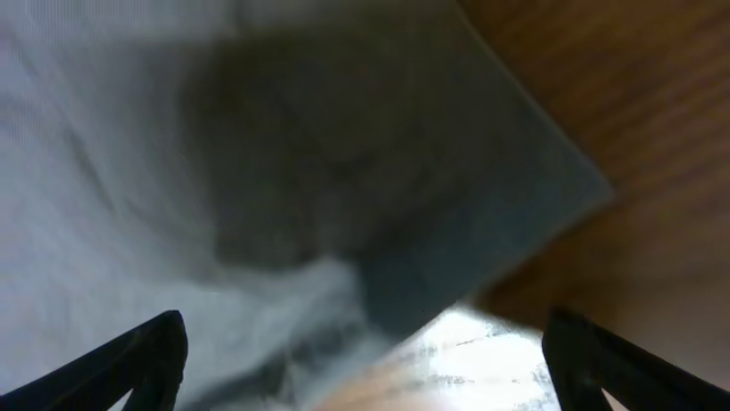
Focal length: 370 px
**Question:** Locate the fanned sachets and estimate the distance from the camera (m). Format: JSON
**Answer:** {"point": null, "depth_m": null}

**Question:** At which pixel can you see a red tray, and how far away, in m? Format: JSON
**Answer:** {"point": null, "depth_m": null}

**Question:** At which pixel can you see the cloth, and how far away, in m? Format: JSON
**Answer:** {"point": [262, 171], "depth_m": 0.121}

